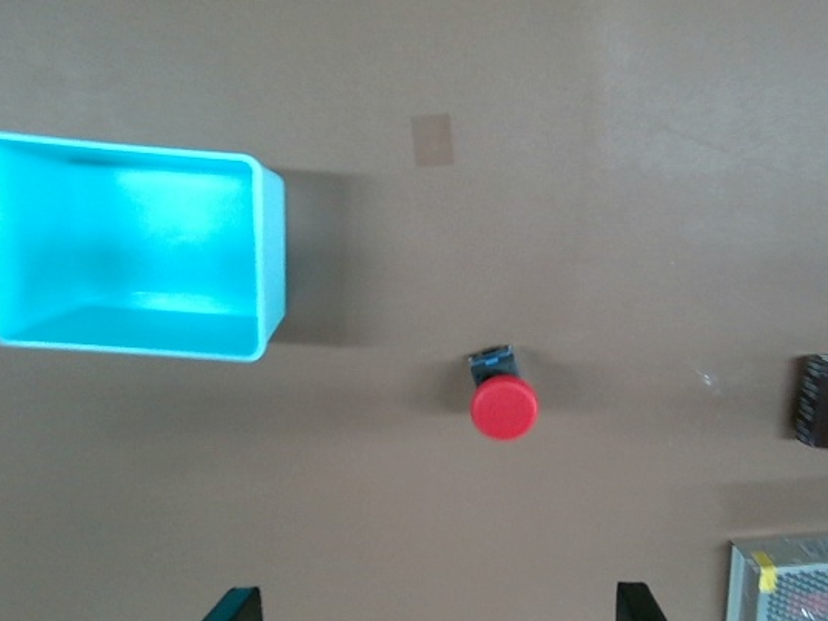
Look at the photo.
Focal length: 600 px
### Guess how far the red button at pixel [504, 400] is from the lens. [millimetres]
~338 mm

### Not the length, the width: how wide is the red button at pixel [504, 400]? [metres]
~0.037 m

